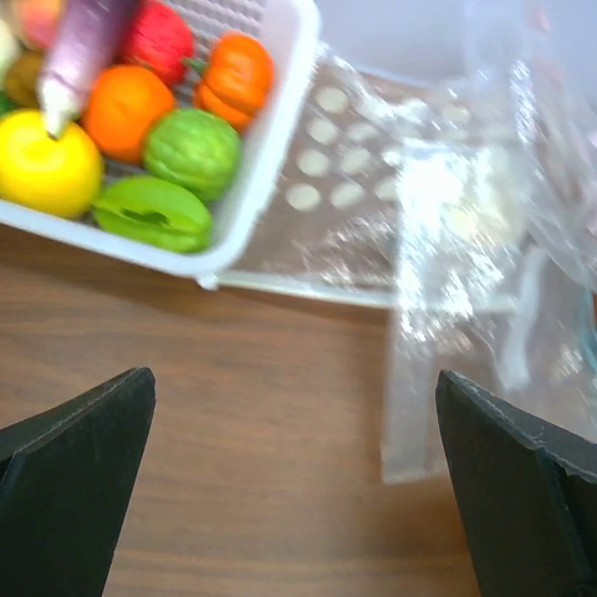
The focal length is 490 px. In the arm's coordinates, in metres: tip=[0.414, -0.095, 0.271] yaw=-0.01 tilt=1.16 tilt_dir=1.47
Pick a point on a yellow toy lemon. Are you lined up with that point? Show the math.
Yellow toy lemon: pixel (35, 171)
Going straight down, the gripper lands at: (241, 430)
Offset right in the picture ≈ -0.157 m
Offset up in the picture ≈ 0.170 m
Picture right, in the arm's axes = (cos(yaw), sin(yaw)) = (cos(-0.01), sin(-0.01)) = (1.000, -0.010)
Picture up, in the arm's axes = (-sin(yaw), cos(yaw)) = (0.010, 1.000)
Move = offset right * picture right + offset up * picture up = -0.157 * (1.000, -0.010) + 0.170 * (0.010, 1.000) = (-0.155, 0.172) m
Target = tip + move = (0.414, -0.095) + (-0.155, 0.172) = (0.259, 0.077) m
Length of the move = sqrt((-0.155)^2 + 0.172^2) = 0.232 m
Lined up (within 0.02 m)? 0.232 >= 0.02, so no
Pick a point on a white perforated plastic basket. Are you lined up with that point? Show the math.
White perforated plastic basket: pixel (284, 25)
Going straight down, the gripper lands at: (241, 430)
Offset right in the picture ≈ 0.013 m
Offset up in the picture ≈ 0.319 m
Picture right, in the arm's axes = (cos(yaw), sin(yaw)) = (cos(-0.01), sin(-0.01)) = (1.000, -0.010)
Picture up, in the arm's axes = (-sin(yaw), cos(yaw)) = (0.010, 1.000)
Move = offset right * picture right + offset up * picture up = 0.013 * (1.000, -0.010) + 0.319 * (0.010, 1.000) = (0.016, 0.319) m
Target = tip + move = (0.414, -0.095) + (0.016, 0.319) = (0.430, 0.224) m
Length of the move = sqrt(0.016^2 + 0.319^2) = 0.319 m
Lined up (within 0.02 m)? 0.319 >= 0.02, so no
